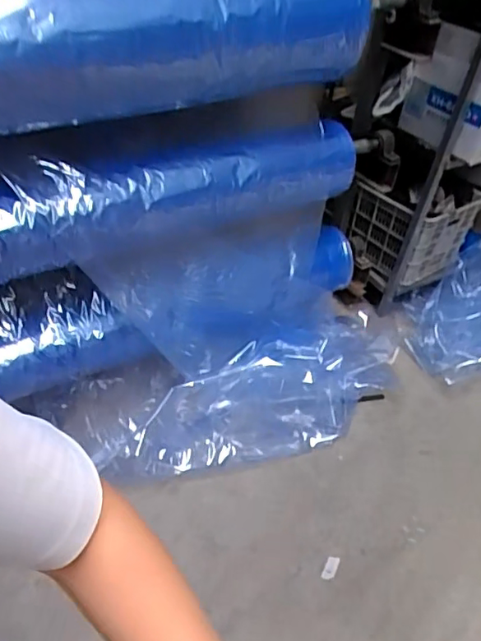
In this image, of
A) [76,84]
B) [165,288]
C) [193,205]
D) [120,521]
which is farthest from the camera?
[165,288]

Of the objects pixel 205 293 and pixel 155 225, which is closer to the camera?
pixel 155 225

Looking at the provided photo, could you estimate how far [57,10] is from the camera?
3.408 ft

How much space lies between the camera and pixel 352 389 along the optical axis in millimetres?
1825

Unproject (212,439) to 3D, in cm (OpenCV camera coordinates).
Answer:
(-8.5, 35.9, 166.7)

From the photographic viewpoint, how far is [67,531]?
1.024ft

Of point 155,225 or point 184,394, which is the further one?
point 184,394

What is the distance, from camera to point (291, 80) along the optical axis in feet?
4.736

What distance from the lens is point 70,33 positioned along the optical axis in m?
1.029

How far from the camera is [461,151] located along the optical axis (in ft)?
5.989

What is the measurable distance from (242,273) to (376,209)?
68.9 cm

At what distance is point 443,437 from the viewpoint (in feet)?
6.024

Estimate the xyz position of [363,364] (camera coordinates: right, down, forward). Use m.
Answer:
(0.404, 0.148, 1.869)

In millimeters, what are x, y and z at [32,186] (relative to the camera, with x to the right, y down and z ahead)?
(-461, -295, 1242)

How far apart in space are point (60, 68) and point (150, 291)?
65.7 centimetres

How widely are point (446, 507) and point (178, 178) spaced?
1.201 m

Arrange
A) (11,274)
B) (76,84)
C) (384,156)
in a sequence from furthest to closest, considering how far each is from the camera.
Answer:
(384,156)
(11,274)
(76,84)

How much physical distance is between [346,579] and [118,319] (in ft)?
3.079

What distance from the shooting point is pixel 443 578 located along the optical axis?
58.41 inches

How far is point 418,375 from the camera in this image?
2002 mm

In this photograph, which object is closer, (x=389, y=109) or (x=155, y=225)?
(x=155, y=225)

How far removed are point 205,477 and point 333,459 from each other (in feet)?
1.321

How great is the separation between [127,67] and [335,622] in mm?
1357
